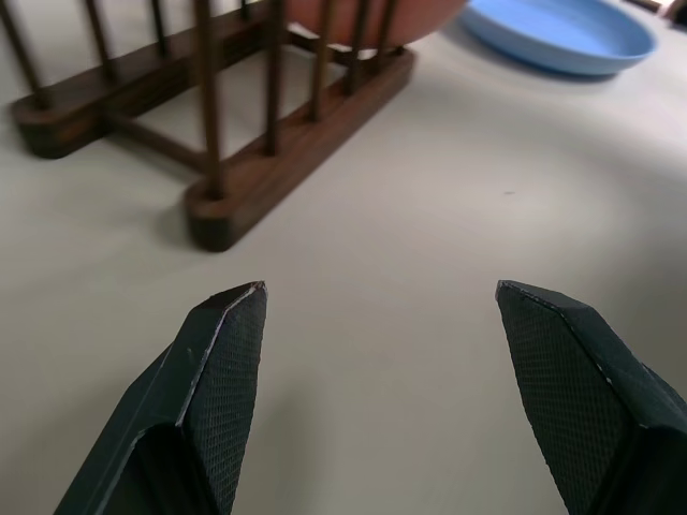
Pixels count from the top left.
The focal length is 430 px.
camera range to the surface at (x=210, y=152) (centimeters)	15.0
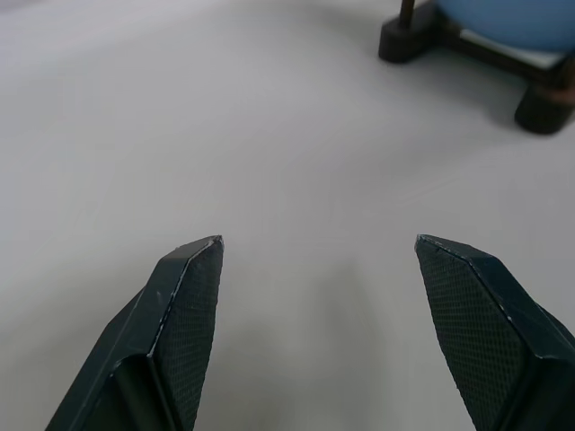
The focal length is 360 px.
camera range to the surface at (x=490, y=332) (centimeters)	6.6
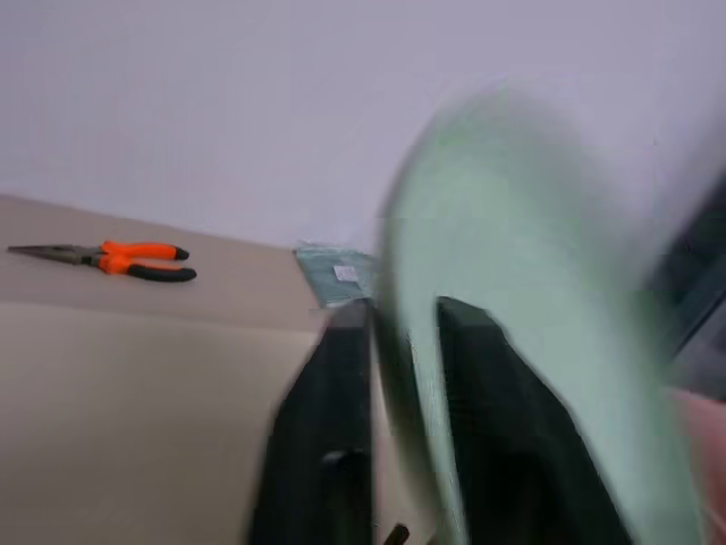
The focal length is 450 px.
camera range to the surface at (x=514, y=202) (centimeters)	17.2
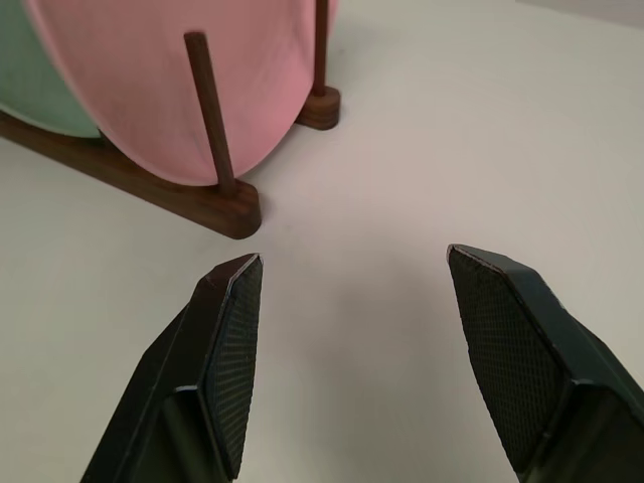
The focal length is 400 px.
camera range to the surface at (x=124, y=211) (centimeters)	22.2
